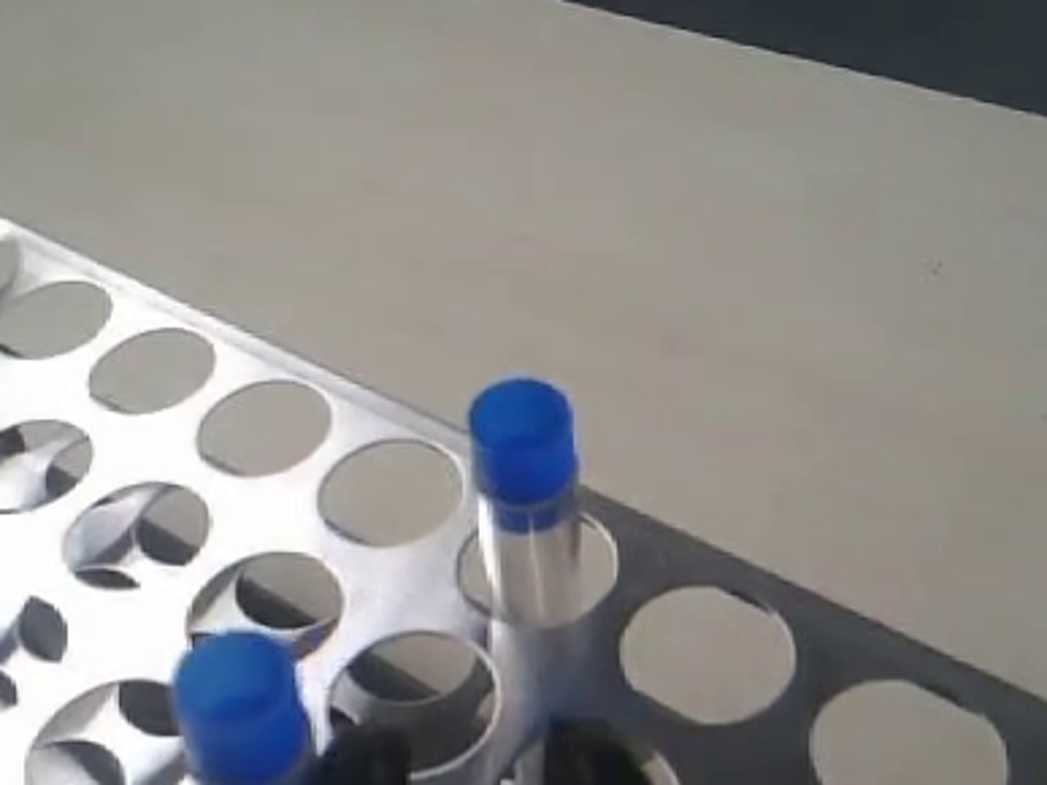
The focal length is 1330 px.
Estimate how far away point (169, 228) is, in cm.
41.6
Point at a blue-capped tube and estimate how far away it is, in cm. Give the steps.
Location: (236, 694)
Opposite edges: (190, 766), (312, 741)
Span in the image = √((312 - 190)² + (766 - 741)²) = 125 px
Real span ≈ 1.1 cm
Distance from the camera = focal length × real span / span in the image = 1330 × 1.1 / 125 = 11.7 cm
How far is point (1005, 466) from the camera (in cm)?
31.0
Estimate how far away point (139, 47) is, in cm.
51.9
